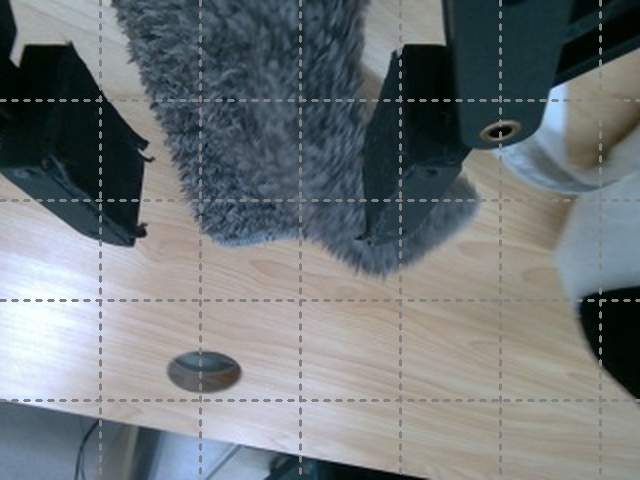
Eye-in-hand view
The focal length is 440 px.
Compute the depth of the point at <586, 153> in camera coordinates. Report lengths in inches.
8.3 in
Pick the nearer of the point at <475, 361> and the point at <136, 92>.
The point at <136, 92>
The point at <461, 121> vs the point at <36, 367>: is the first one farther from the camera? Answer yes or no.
No
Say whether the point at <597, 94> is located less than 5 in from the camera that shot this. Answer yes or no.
No
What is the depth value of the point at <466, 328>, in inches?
11.3 in
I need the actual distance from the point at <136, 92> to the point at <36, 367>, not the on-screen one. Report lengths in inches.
8.0 in
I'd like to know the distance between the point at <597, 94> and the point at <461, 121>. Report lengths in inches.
6.5 in
